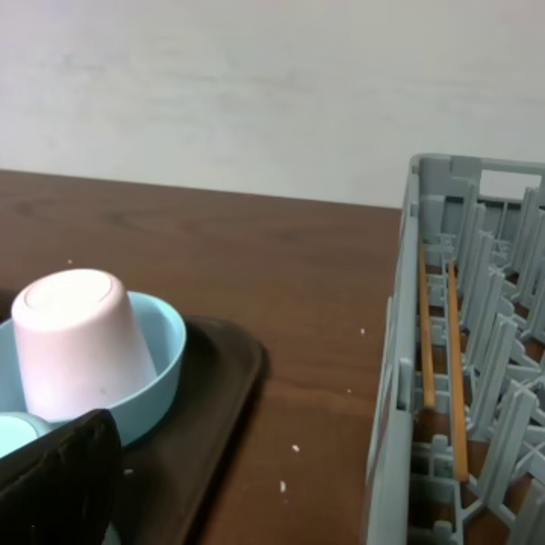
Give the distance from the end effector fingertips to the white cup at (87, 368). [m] Approximately 0.211 m
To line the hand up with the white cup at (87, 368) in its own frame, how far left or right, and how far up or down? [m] 0.137 m to the left, 0.082 m down
